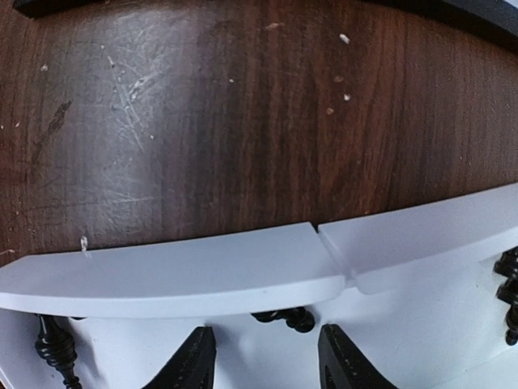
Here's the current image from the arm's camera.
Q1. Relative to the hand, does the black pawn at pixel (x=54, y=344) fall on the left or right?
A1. I'd say left.

